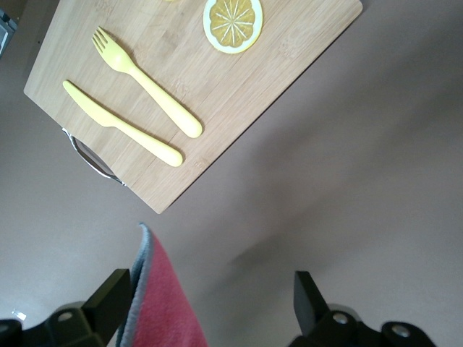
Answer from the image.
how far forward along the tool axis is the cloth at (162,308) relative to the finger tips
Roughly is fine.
approximately 9 millimeters
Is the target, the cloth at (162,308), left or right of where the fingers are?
left
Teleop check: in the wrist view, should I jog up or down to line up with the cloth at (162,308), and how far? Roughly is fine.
26 millimeters down
